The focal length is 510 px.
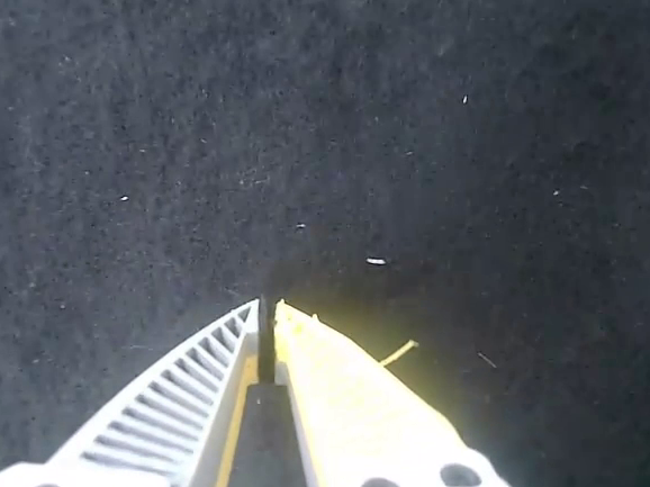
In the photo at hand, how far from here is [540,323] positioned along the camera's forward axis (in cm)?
13.1

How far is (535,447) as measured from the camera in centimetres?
13.0

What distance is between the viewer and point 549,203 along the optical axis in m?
0.13

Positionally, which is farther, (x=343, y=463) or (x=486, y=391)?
(x=486, y=391)

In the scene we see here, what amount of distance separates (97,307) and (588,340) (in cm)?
12.7

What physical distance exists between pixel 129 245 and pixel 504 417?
10.7 cm

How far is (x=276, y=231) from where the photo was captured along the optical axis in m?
0.14

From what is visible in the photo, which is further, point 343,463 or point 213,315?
point 213,315

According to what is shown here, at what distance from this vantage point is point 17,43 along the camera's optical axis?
0.14m

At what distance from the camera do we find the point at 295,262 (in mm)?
134

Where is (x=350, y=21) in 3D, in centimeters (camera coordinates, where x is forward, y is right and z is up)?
(13.6, 0.7, 5.9)

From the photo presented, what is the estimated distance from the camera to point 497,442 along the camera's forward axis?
13.0 centimetres

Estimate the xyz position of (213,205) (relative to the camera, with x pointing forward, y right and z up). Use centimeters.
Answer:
(13.6, -3.0, 1.0)

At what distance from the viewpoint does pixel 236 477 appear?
0.420 ft

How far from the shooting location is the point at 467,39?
0.13 meters

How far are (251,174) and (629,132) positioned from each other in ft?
0.32

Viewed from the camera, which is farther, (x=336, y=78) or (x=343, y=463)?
(x=336, y=78)

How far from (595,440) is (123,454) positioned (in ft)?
0.37

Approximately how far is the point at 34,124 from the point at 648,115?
0.533 feet

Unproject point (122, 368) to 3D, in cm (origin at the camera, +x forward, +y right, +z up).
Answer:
(13.6, -5.4, -3.3)

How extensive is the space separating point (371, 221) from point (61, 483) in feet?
0.29
